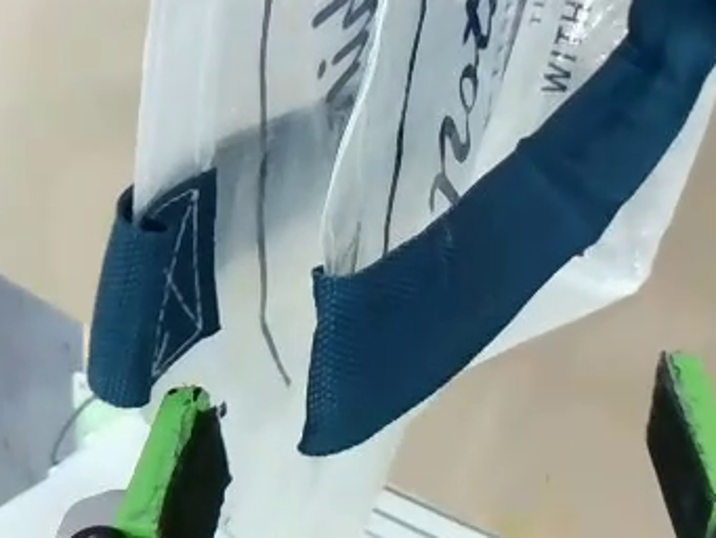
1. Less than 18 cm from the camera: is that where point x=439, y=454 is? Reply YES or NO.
NO.
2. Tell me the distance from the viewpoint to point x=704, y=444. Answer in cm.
10.6
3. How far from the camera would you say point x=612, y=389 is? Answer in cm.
35.9
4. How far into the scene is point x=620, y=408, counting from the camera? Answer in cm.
35.9
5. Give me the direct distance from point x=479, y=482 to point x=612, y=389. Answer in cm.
9.3
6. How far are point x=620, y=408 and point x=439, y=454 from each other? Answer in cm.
10.4
